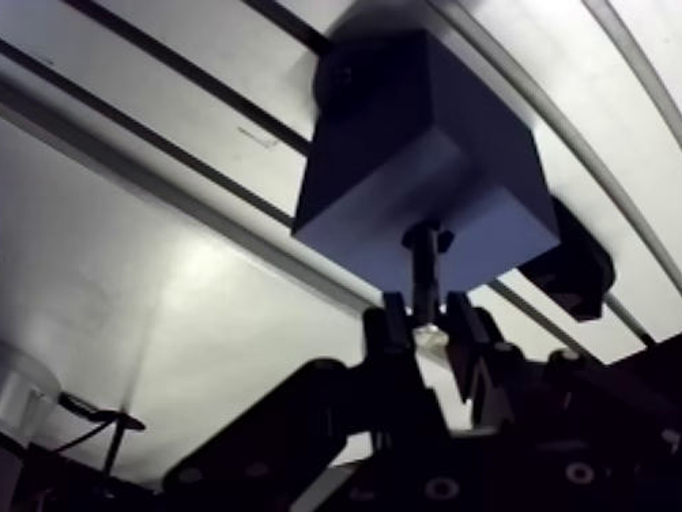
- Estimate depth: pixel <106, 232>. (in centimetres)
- 30.0 centimetres.
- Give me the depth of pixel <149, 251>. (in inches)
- 12.3 inches.
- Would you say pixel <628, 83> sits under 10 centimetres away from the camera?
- No.
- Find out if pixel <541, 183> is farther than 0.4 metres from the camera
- No.
